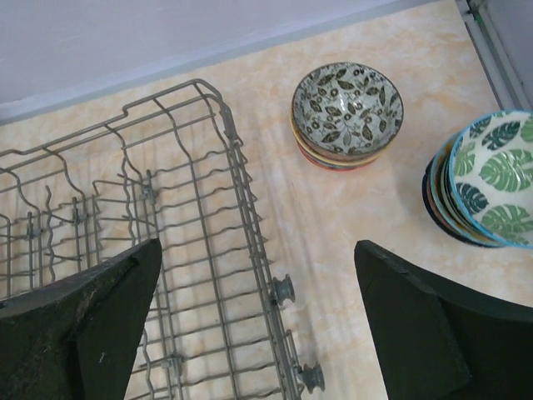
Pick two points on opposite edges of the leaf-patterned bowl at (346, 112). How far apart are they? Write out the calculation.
Actual span ≈ 11.1 cm
Opposite edges: (302, 133), (395, 87)
Span in pixels = √((395 - 302)² + (133 - 87)²) = 104 px
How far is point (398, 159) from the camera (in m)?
0.42
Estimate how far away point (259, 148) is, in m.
0.47
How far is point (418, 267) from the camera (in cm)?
10.9
